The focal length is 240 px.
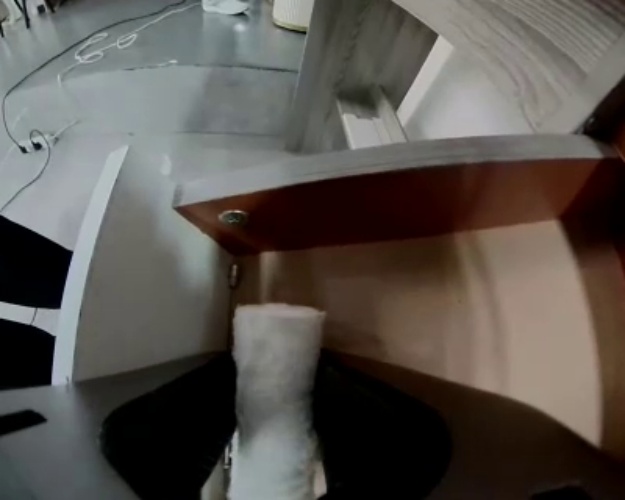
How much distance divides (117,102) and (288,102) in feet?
2.023

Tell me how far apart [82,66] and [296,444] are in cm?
112.7

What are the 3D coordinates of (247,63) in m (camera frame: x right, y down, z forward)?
(-0.190, -0.596, 0.606)

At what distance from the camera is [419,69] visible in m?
0.580

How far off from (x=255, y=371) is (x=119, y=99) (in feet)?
3.207

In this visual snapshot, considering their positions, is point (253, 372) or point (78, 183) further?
point (78, 183)

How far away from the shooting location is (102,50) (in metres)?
0.500

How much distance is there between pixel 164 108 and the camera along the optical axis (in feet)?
2.129

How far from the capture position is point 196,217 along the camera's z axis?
0.090 metres

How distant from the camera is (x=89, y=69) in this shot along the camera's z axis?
0.451 m

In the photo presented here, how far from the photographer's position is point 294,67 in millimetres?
642

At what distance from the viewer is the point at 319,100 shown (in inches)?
26.01

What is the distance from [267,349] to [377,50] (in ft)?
2.474

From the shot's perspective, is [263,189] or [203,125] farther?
[203,125]

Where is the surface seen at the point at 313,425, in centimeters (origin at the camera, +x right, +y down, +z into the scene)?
(0.2, 7.7, 9.2)

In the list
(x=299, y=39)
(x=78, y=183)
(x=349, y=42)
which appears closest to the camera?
(x=349, y=42)

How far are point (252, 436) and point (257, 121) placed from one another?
2.970 feet

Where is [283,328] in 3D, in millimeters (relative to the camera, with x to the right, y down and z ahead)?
(-11, 30, 88)

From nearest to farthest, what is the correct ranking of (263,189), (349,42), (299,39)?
(263,189)
(349,42)
(299,39)

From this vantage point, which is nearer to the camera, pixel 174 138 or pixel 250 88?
pixel 250 88

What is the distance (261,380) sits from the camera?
0.087 metres

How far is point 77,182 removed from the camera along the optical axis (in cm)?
58.5

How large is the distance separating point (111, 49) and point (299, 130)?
80.9 centimetres
